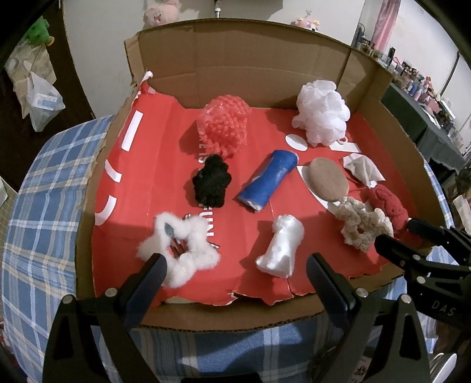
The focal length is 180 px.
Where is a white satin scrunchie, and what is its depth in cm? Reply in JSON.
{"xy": [280, 246], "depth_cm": 13.1}
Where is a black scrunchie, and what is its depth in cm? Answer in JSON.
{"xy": [212, 179], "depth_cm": 14.8}
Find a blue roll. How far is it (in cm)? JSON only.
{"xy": [269, 179], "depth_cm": 16.4}
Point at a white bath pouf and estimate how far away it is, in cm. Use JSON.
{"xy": [322, 113], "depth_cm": 17.5}
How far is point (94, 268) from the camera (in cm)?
8.3
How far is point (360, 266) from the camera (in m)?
0.144
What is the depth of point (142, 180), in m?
0.153
